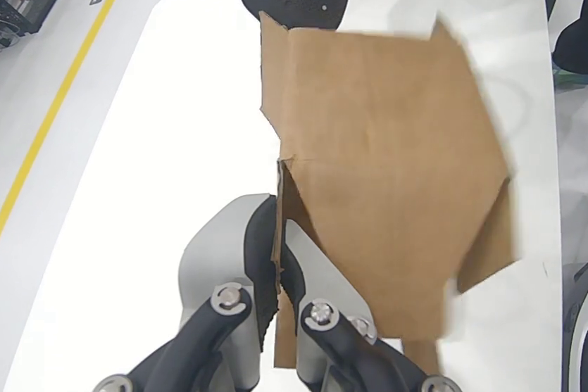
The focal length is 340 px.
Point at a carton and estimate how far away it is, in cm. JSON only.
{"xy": [393, 168], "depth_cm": 12.5}
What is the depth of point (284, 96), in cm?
14.3
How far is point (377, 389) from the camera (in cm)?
6.9
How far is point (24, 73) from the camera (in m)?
2.10
